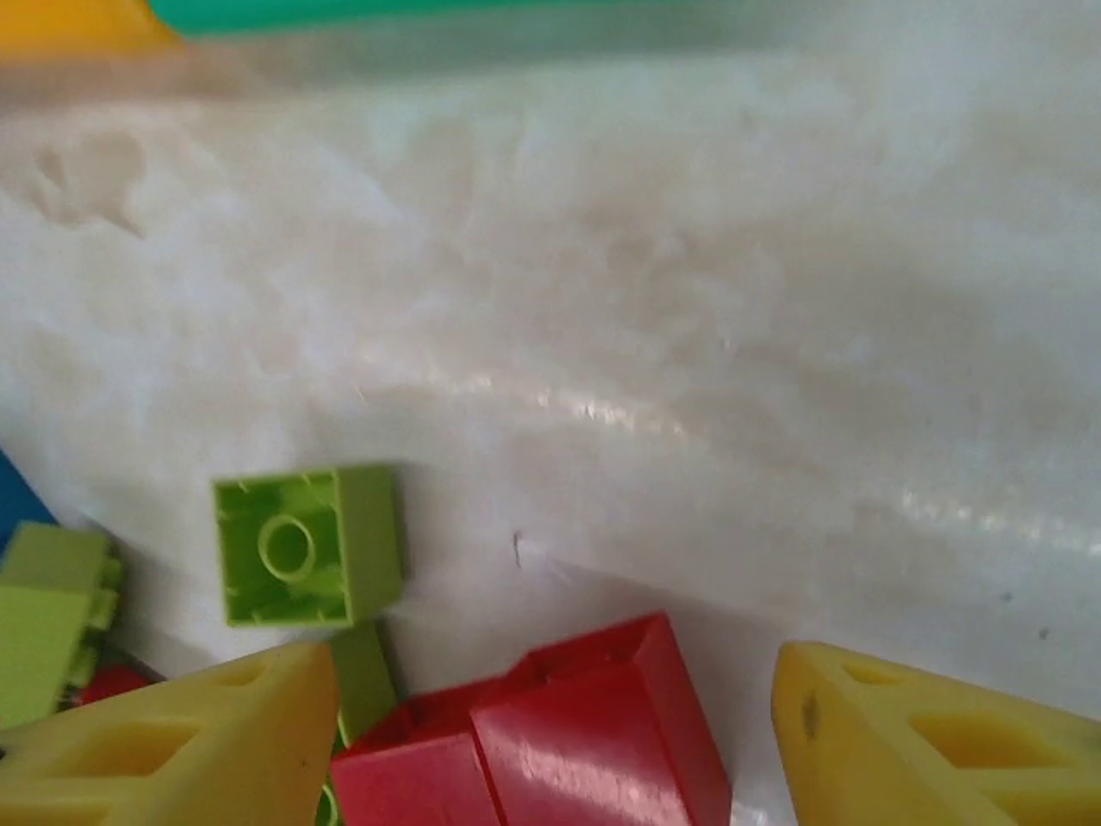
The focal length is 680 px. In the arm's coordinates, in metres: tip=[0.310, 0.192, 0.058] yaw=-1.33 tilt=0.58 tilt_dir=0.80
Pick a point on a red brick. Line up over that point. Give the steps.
Red brick: pixel (568, 758)
Going straight down, the gripper lands at: (629, 599)
Gap right in the picture ~ -0.004 m
Gap up in the picture ~ -0.019 m
Picture right, in the arm's axes = (cos(yaw), sin(yaw)) = (cos(-1.33), sin(-1.33)) = (0.238, -0.971)
Picture up, in the arm's axes = (-sin(yaw), cos(yaw)) = (0.971, 0.238)
Move = gap right * picture right + gap up * picture up = -0.004 * (0.238, -0.971) + (-0.019) * (0.971, 0.238) = (-0.019, -0.001) m
Goal = tip + move = (0.310, 0.192) + (-0.019, -0.001) = (0.291, 0.191) m
Length of the move = sqrt((-0.019)**2 + (-0.001)**2) = 0.019 m
Lined up before the move (within 0.02 m)? 0.019 < 0.02, so yes
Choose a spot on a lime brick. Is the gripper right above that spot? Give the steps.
Lime brick: pixel (312, 544)
Going straight down, the gripper lands at: (629, 599)
Gap right in the picture ~ -0.060 m
Gap up in the picture ~ 0.012 m
Picture right, in the arm's axes = (cos(yaw), sin(yaw)) = (cos(-1.33), sin(-1.33)) = (0.238, -0.971)
Picture up, in the arm's axes = (-sin(yaw), cos(yaw)) = (0.971, 0.238)
Move = gap right * picture right + gap up * picture up = -0.060 * (0.238, -0.971) + 0.012 * (0.971, 0.238) = (-0.003, 0.061) m
Goal = tip + move = (0.310, 0.192) + (-0.003, 0.061) = (0.307, 0.253) m
Length of the move = sqrt((-0.003)**2 + 0.061**2) = 0.061 m
Lined up (within 0.02 m)? 0.061 >= 0.02, so no
